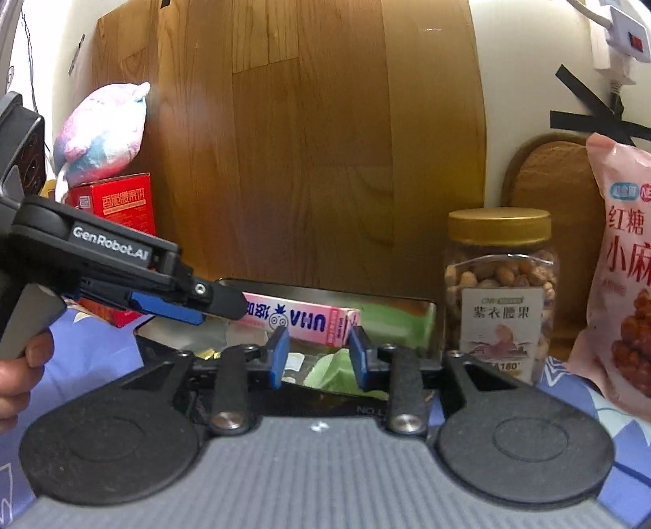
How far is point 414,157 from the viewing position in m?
0.259

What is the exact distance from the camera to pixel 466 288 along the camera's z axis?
7.78 inches

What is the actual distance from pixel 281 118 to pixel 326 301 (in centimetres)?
19.3

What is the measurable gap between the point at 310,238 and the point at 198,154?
0.605 ft

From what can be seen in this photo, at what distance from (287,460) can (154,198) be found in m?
0.455

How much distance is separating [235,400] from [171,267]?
7.3 centimetres

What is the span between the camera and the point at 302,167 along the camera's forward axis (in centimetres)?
30.7

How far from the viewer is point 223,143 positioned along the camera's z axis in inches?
13.10

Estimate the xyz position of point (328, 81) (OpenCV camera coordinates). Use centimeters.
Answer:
(1.2, -17.4, 25.9)

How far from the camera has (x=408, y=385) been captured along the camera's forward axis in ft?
0.231

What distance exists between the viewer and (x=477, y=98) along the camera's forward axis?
0.703 ft

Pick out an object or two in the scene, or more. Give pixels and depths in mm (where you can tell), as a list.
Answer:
- pink box (301, 320)
- pink snack bag (627, 277)
- gold lid (500, 228): 181 mm
- open box (399, 322): 240 mm
- plush toy (104, 130): 282 mm

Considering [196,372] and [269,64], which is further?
[269,64]

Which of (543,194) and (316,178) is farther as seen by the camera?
(316,178)

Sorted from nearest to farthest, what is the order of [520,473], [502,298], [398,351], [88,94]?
[520,473], [398,351], [502,298], [88,94]

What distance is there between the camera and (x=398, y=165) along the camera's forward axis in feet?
0.882

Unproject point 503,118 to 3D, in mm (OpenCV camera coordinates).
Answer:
(175, -133, 221)

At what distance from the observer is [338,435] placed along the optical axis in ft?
0.173
